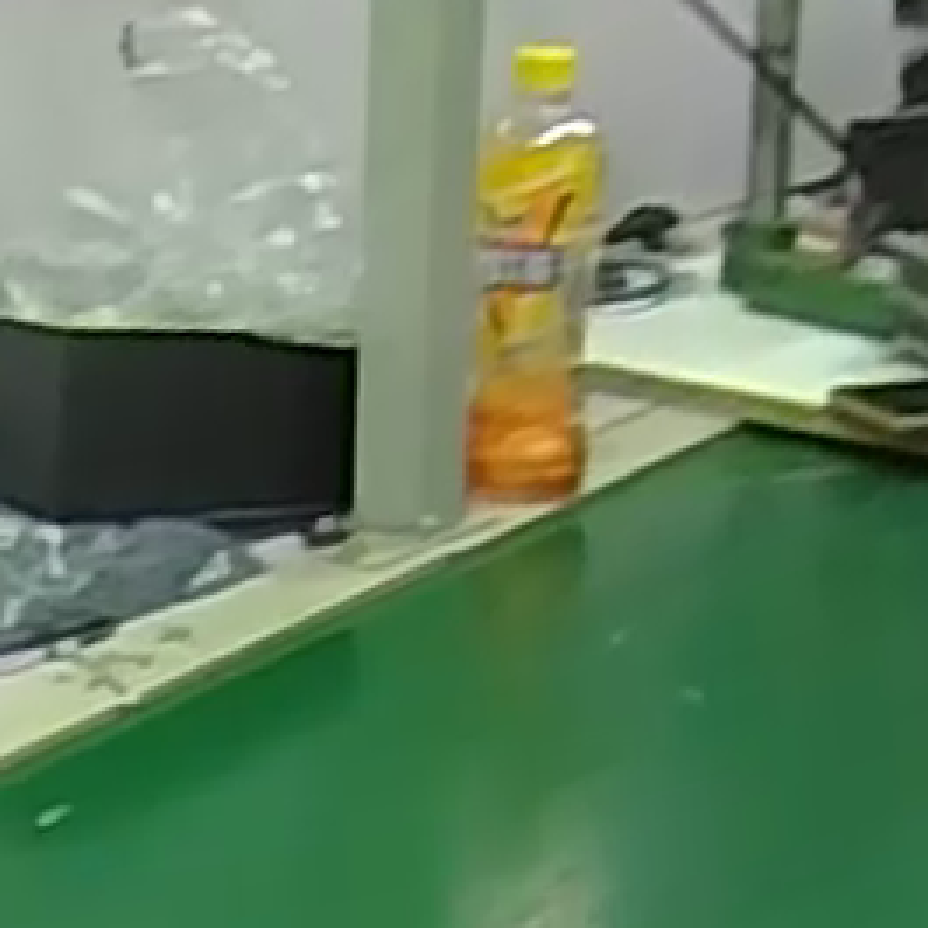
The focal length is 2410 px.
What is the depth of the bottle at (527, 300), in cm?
119.1
